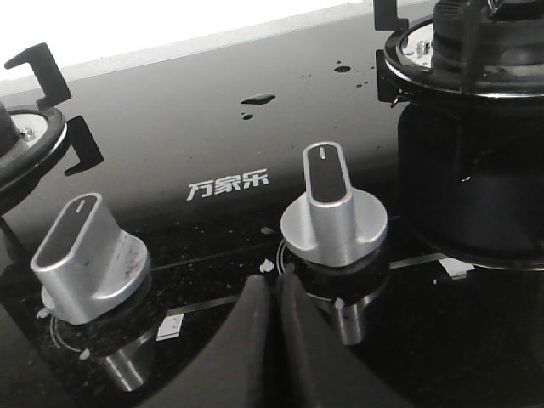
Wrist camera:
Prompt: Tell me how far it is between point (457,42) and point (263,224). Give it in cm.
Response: 18.3 centimetres

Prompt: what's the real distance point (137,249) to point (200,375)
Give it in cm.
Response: 13.4 centimetres

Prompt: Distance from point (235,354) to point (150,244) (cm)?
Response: 15.9 centimetres

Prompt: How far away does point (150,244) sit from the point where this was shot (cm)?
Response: 21.6 centimetres

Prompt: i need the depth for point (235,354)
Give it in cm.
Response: 6.8 centimetres

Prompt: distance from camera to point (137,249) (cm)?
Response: 18.7 centimetres

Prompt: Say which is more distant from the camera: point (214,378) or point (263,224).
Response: point (263,224)

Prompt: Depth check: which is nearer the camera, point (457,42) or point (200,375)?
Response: point (200,375)

